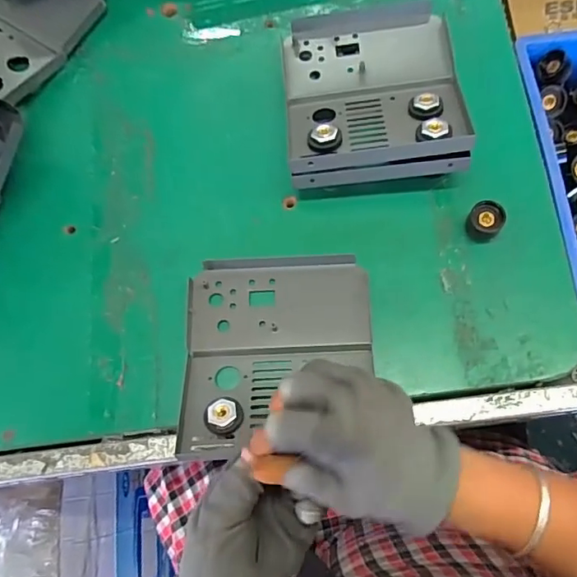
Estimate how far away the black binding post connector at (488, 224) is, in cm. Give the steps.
Edges: (486, 200), (486, 242)
True span ≈ 3.7 cm
Span in pixels = 242 − 200 = 42 px
Focal length ≈ 500 px
Distance = focal length × true span / span in pixels = 500 × 3.7 / 42 = 44.0 cm
